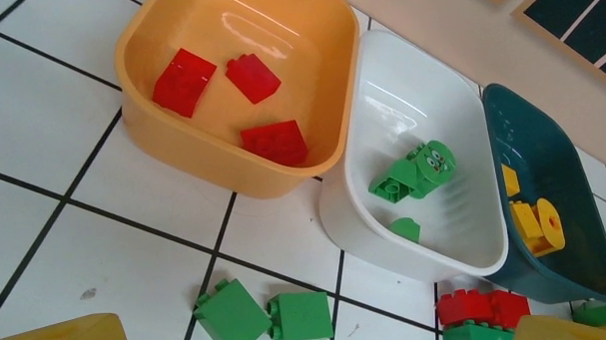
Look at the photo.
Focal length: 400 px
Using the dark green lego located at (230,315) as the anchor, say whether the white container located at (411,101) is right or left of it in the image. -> Right
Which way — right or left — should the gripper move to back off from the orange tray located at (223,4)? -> Right
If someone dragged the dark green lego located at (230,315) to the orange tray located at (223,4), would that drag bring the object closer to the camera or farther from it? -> Farther
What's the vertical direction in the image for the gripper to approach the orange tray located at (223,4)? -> Up
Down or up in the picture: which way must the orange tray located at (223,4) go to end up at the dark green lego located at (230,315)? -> Down
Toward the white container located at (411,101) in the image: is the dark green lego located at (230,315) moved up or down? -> Up
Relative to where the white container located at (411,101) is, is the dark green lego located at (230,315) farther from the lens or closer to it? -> Closer
